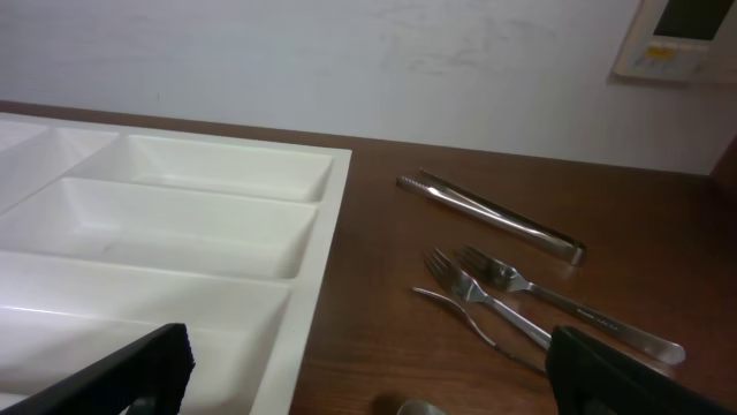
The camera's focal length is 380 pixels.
If you slide a card upward over the picture from the bottom, which of the fork at (498, 274) or the slim steel utensil at (431, 186) disappears sooner? -> The fork
Is the sign of range_to(the thin metal utensil at (441, 299)) minus range_to(the slim steel utensil at (431, 186)) positive or negative? -> Negative
